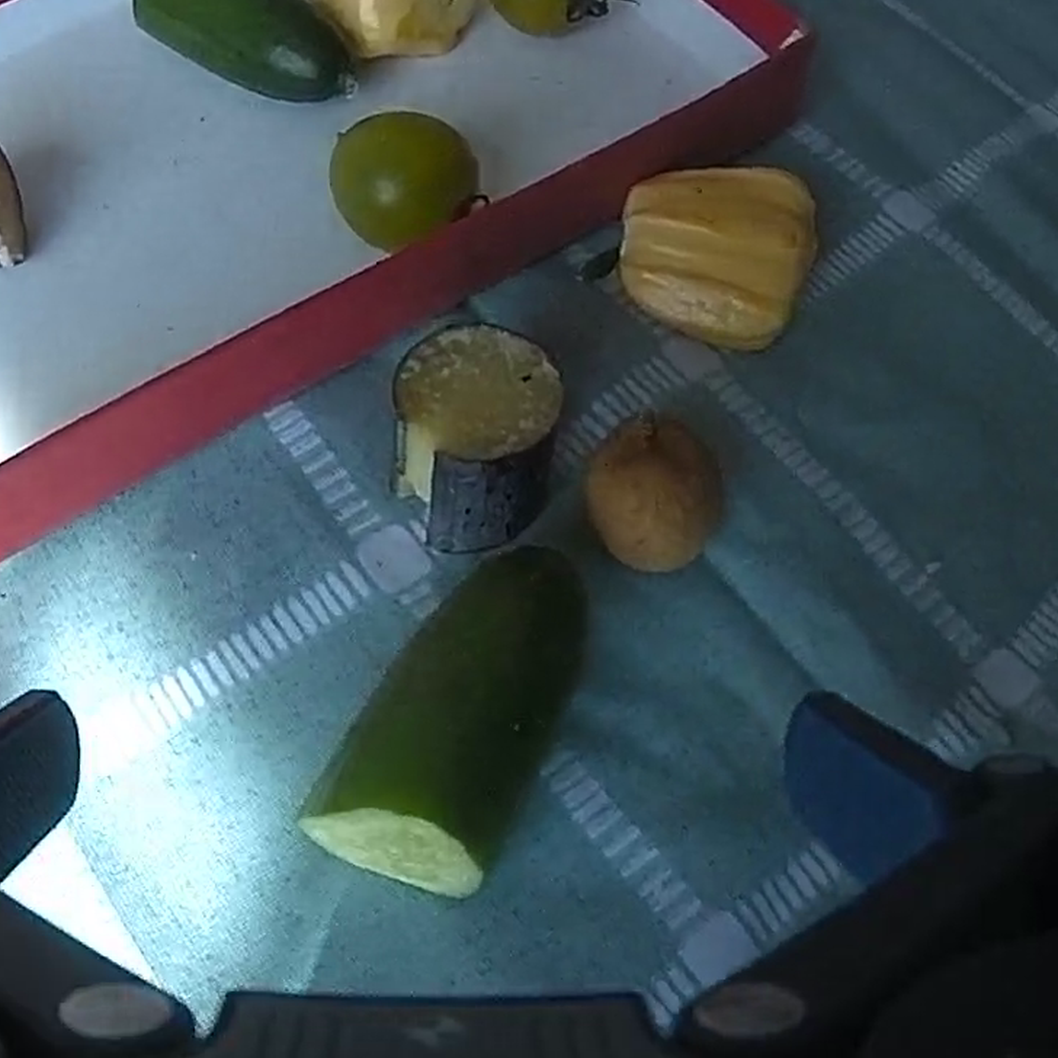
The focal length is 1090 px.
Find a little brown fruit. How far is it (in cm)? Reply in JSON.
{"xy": [651, 493], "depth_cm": 21.0}
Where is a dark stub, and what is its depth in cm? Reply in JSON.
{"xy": [478, 458], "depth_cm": 20.3}
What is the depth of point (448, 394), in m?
0.211
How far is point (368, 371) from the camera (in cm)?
25.2
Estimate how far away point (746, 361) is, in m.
0.254
